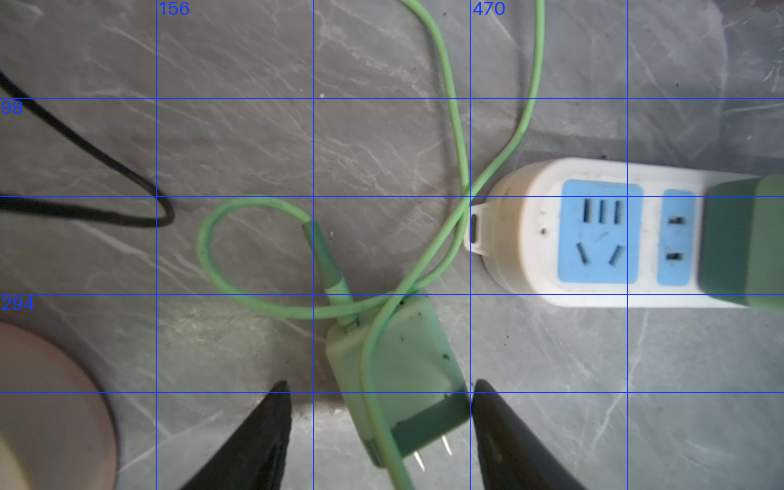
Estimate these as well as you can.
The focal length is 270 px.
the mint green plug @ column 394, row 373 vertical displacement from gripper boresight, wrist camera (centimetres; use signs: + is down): -0.9
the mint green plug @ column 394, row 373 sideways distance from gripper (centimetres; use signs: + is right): 0.3
